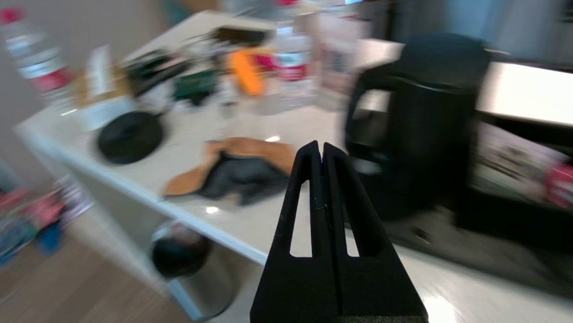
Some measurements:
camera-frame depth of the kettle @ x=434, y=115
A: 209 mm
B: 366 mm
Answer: B
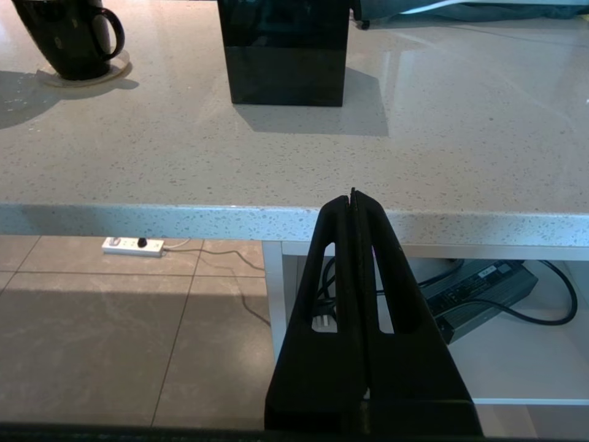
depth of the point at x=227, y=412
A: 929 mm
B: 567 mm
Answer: A
